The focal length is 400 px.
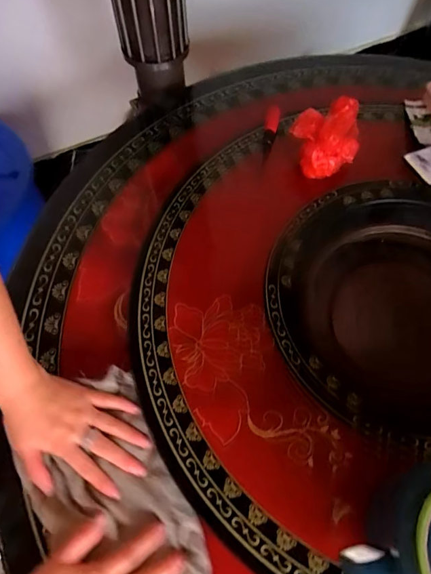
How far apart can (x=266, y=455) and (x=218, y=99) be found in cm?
62.0

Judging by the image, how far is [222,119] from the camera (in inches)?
28.90

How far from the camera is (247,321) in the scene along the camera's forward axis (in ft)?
1.71

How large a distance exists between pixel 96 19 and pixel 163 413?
2.999 feet

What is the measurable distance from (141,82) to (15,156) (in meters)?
0.38

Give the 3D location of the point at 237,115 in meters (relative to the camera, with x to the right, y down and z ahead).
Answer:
(0.041, -0.319, 0.740)

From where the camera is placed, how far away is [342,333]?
60.9 cm

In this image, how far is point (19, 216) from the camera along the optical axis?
0.96m

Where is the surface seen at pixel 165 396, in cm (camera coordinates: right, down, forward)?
(-6.1, 13.3, 48.0)

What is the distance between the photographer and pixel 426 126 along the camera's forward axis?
0.65 metres

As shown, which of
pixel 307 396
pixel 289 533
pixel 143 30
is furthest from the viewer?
pixel 143 30

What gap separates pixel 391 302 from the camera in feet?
2.08

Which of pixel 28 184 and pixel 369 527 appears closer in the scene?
pixel 369 527

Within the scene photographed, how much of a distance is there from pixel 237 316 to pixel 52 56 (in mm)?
941

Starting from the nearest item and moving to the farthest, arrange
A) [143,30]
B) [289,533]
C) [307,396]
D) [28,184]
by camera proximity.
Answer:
[289,533] → [307,396] → [143,30] → [28,184]

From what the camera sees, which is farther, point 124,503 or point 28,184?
point 28,184

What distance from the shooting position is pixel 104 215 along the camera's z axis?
0.64 m

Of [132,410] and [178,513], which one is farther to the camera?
[132,410]

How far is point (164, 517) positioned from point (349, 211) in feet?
1.60

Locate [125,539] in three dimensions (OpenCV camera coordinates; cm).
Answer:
(-9.5, 26.8, 41.5)

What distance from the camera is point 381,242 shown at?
2.059 feet

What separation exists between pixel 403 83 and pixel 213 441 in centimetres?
79.0

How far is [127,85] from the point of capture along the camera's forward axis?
3.333 feet
